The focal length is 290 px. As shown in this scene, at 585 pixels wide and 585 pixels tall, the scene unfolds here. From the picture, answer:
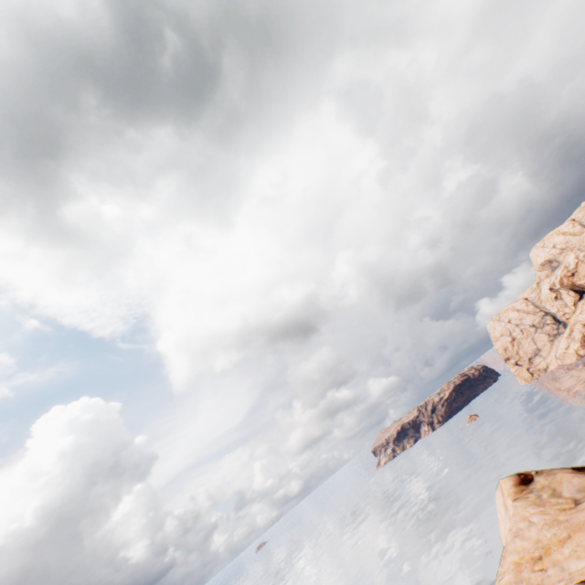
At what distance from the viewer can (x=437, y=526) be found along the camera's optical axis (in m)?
70.6

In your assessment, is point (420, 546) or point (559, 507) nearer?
point (559, 507)

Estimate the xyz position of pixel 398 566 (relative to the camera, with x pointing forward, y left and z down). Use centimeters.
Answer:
(6688, -2435, 6259)

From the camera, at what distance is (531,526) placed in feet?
44.4

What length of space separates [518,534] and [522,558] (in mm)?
1298

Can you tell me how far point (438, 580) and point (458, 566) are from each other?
179 inches

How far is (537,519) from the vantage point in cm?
1360

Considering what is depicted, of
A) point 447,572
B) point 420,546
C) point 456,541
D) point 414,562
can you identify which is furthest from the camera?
point 420,546

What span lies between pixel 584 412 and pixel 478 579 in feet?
156

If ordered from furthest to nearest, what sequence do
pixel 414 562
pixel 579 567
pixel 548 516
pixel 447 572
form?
1. pixel 414 562
2. pixel 447 572
3. pixel 548 516
4. pixel 579 567

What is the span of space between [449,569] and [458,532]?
10.4m

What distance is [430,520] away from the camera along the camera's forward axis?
75875 mm

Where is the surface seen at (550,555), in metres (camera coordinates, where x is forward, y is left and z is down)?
(11.77, -10.39, 10.57)

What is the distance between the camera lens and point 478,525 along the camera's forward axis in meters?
58.8

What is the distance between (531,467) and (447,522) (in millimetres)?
22864

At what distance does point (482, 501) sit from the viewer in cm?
6581

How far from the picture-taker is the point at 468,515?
64.9 m

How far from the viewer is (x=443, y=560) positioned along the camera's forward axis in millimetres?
56750

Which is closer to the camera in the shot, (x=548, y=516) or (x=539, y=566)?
(x=539, y=566)

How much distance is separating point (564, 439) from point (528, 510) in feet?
237

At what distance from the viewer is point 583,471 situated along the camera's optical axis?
16531mm

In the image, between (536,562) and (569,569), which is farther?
(536,562)

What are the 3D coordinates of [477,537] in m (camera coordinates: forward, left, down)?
(55.41, -35.06, 46.49)
